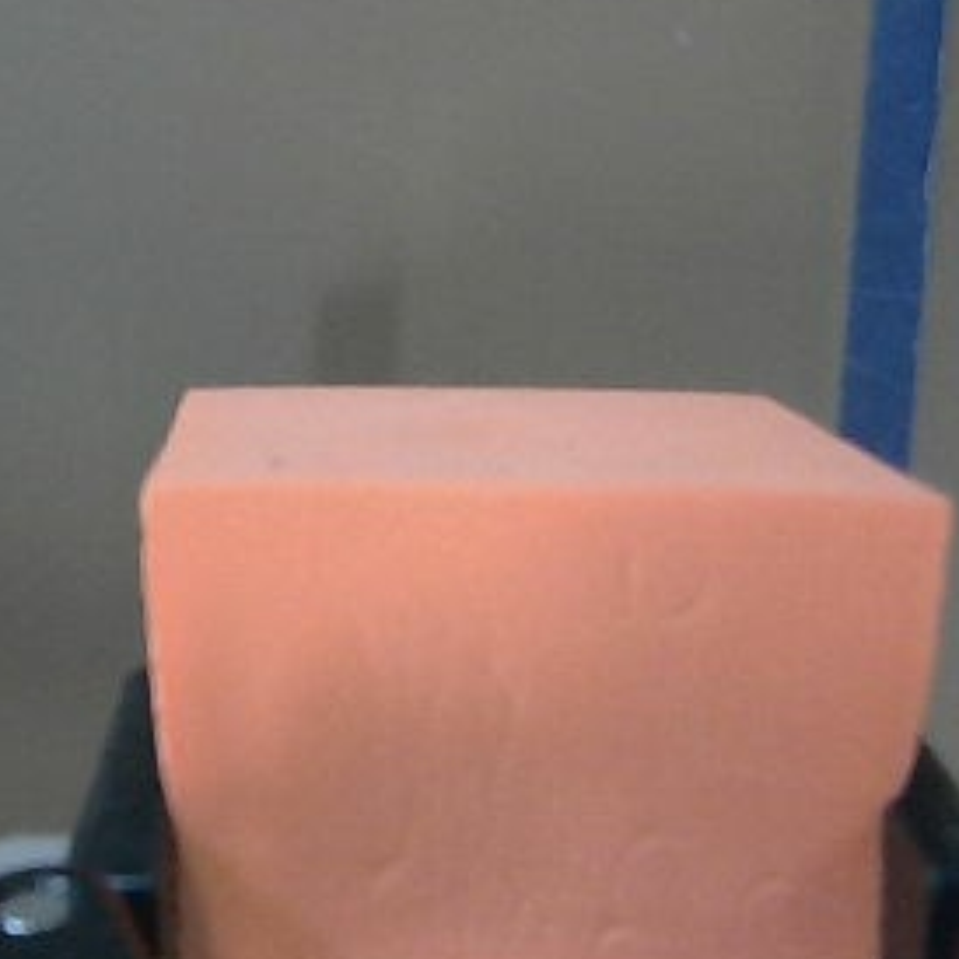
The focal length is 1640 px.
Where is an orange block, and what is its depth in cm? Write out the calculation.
Location: (540, 680)
Opposite edges: (169, 798), (890, 798)
Size in the image = 890 - 169 = 721 px
Real size ~ 5.7 cm
Depth = focal length * real size / size in the image = 1640 * 5.7 / 721 = 13.0 cm
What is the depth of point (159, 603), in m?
0.125
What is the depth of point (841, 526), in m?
0.124
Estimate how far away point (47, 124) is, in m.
0.211
